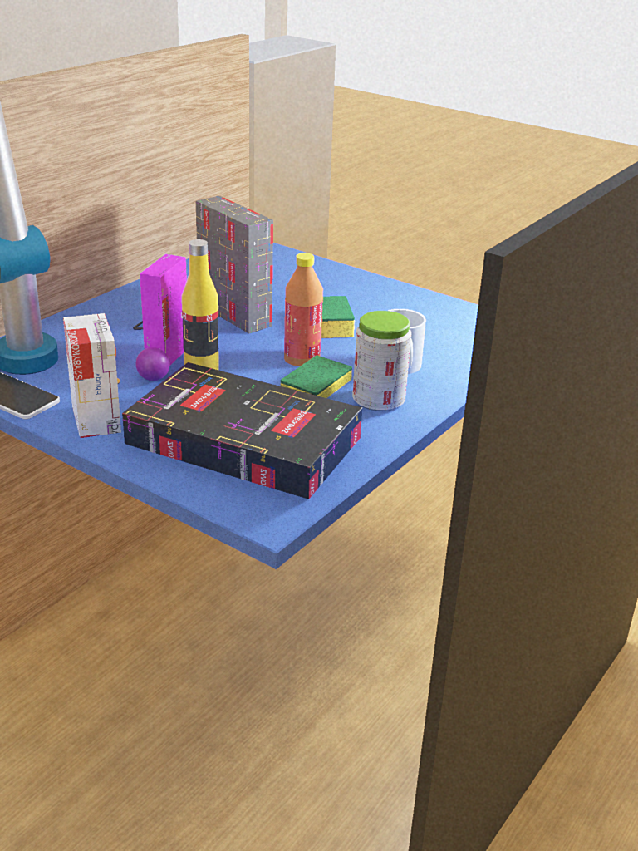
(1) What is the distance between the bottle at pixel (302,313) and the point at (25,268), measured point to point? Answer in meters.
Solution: 0.46
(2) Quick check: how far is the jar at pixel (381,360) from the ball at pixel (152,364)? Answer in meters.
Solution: 0.38
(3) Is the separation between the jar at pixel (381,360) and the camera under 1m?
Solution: no
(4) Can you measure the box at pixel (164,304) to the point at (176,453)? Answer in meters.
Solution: 0.31
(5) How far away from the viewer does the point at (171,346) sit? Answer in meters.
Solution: 1.74
